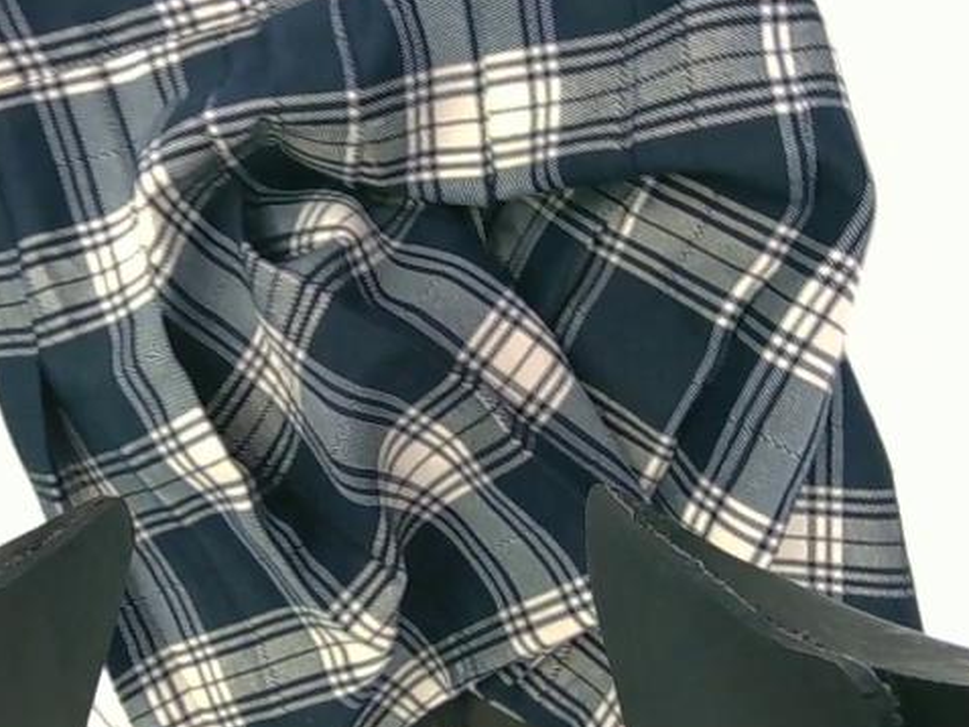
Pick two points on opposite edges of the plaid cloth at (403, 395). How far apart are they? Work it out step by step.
Actual size ≈ 28.7 cm
Endpoints: (25, 467), (845, 311)
Size in the image = sqrt((845 - 25)^2 + (467 - 311)^2) = 835 px
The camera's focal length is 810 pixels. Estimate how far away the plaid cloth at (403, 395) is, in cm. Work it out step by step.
Distance from the camera = focal length * actual size / size in the image = 810 * 28.7 / 835 = 27.8 cm
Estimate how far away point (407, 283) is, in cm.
28.5
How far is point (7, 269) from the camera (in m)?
0.287
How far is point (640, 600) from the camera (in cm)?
11.7
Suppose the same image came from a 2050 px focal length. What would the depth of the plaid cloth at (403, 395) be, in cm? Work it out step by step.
Distance from the camera = focal length * actual size / size in the image = 2050 * 28.7 / 835 = 70.5 cm
